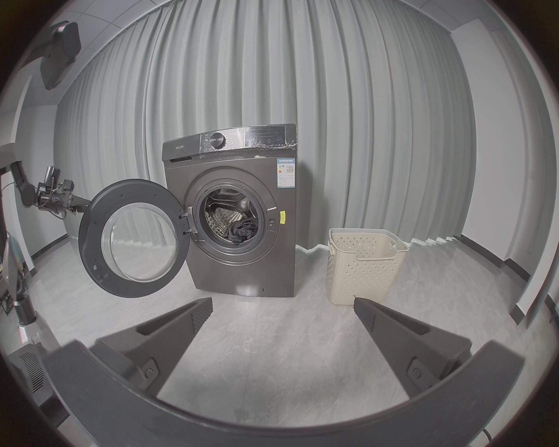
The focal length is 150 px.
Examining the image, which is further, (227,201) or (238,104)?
(238,104)

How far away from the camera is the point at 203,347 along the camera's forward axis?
49.8cm

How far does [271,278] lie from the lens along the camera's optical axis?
0.73 meters

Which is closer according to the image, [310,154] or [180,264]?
[180,264]

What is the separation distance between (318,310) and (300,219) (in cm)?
69.3

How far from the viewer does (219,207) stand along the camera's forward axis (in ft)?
2.24

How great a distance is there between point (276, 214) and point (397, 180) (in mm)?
1144

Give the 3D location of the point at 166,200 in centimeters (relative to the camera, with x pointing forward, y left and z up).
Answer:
(52.5, 46.1, 9.1)

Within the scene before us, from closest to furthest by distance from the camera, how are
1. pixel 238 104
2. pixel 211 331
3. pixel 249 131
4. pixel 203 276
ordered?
pixel 249 131 < pixel 211 331 < pixel 203 276 < pixel 238 104

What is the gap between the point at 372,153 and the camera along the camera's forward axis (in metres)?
0.99

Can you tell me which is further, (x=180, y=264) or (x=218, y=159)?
(x=180, y=264)

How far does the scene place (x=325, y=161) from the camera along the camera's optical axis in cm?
107.1

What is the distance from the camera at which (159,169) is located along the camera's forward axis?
3.496 ft

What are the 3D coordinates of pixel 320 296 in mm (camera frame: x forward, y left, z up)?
(796, -238, -417)

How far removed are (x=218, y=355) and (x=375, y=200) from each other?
56.73 inches

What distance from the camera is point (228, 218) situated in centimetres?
73.0

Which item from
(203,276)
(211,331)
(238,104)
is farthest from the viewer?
(238,104)

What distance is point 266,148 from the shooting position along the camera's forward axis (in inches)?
20.29

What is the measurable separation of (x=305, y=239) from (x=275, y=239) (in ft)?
2.12

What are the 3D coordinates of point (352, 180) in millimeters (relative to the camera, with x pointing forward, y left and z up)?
(1091, -576, 335)

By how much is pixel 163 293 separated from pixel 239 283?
54.8cm

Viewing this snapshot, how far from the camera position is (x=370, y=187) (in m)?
1.10

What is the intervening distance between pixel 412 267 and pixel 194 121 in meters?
2.09
